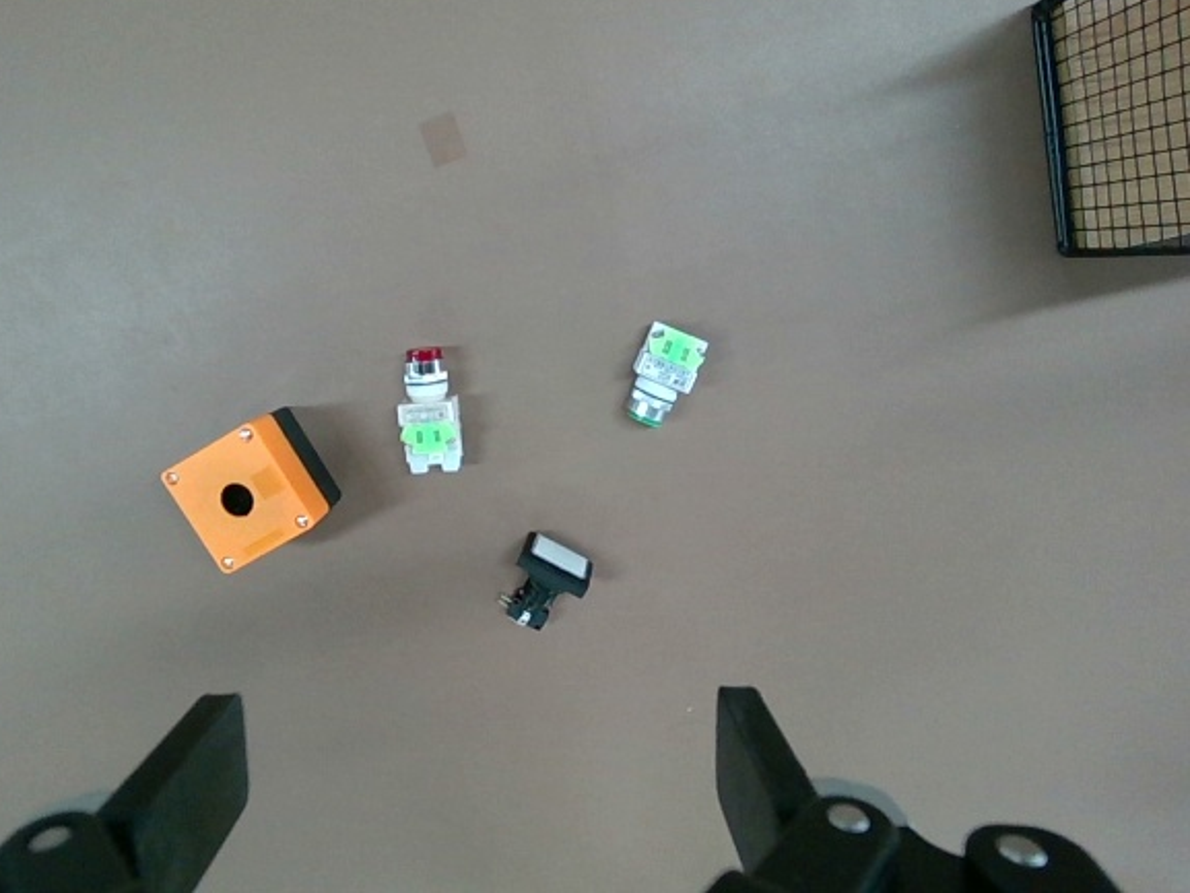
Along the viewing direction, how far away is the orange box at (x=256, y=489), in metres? Around 0.500 metres
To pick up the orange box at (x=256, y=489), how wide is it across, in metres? Around 0.091 metres
